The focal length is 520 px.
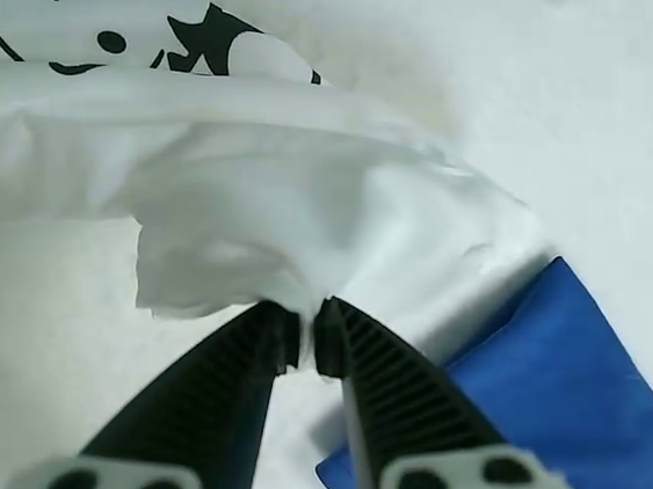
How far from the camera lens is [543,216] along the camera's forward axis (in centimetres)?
26.7

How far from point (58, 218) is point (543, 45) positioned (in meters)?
0.238

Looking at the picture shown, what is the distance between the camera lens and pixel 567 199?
268 mm

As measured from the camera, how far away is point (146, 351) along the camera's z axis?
10.06 inches

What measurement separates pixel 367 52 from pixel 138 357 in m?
0.180

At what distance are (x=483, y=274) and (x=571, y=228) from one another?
0.175 feet

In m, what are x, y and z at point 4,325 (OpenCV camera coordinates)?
(-0.147, 0.037, 0.244)

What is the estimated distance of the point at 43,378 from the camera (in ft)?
0.825

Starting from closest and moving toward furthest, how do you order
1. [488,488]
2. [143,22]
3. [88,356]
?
[488,488] < [143,22] < [88,356]

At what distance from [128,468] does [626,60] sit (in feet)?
0.923

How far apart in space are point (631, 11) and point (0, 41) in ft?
0.917

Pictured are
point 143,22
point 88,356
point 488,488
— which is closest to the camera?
point 488,488

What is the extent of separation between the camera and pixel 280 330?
0.412 ft

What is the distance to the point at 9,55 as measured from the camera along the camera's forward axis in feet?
0.665

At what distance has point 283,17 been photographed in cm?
23.2

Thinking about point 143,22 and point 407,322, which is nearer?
point 143,22

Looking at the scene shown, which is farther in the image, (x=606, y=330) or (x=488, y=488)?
(x=606, y=330)

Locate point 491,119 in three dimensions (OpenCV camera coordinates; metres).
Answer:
(0.080, -0.061, 0.254)

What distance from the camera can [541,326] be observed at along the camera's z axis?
0.850 ft

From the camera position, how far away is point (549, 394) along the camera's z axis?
10.55 inches

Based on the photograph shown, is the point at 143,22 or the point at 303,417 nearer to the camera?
the point at 143,22

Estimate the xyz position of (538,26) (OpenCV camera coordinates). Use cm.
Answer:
(10.1, -10.4, 24.7)

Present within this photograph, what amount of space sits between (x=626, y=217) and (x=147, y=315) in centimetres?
25.0
